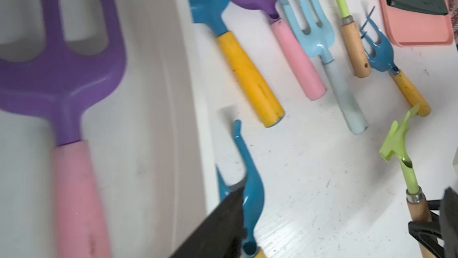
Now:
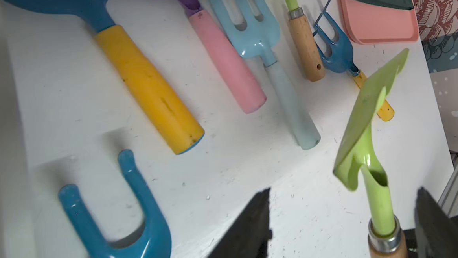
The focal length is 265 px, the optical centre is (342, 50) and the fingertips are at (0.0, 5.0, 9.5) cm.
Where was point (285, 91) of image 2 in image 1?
[339, 86]
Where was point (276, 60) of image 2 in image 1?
[332, 59]
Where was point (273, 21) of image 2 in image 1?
[329, 27]
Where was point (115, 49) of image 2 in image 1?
[228, 48]
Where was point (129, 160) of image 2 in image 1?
[238, 128]
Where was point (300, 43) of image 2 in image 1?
[350, 46]
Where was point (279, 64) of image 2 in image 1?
[334, 62]
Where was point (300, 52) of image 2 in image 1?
[350, 53]
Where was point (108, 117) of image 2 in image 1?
[222, 97]
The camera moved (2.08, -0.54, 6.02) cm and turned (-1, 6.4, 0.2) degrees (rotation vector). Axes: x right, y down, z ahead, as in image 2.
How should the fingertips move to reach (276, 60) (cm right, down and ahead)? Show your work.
Same point in image 1: (332, 59)
Lens distortion: small
With the camera's turn undone = (332, 59) rotated by (1, -6.4, -0.2) degrees = (302, 55)
Parallax in x = 302 - 276 = 26 px
Pixels from centre = 302 - 342 = -40 px
Depth = (focal length * move right - pixels from centre * move ahead) / parallax = (265 * 2.08 - (-40) * 6.02) / 26 = (551.2 - (-240.8)) / 26 = 792 / 26 = 30.5 cm
Right of the camera = (x - centre x) * depth / focal length = (276 - 342) * 30.5 / 265 = -7.6 cm
Down from the camera = (y - centre y) * depth / focal length = (60 - 50) * 30.5 / 265 = 1.2 cm
Offset = (right, down, depth) - fingertips = (-7.6, 1.2, 30.5) - (0.0, 5.0, 9.5) = (-7.6, -3.8, 21.0) cm
Is that point where the fingertips would close? no
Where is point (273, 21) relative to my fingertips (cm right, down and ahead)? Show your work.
Same point in image 1: (329, 27)
Lens distortion: small
With the camera's turn undone = (329, 27) rotated by (1, -6.4, -0.2) degrees = (299, 22)
Parallax in x = 299 - 273 = 26 px
Pixels from centre = 299 - 342 = -43 px
Depth = (focal length * move right - pixels from centre * move ahead) / parallax = (265 * 2.08 - (-43) * 6.02) / 26 = (551.2 - (-258.86)) / 26 = 810.06 / 26 = 31.2 cm
Right of the camera ≈ -8.1 cm
Down from the camera ≈ -3.1 cm
Offset = (right, down, depth) - fingertips = (-8.1, -3.1, 31.2) - (0.0, 5.0, 9.5) = (-8.1, -8.1, 21.7) cm
Is that point where the fingertips would close? no
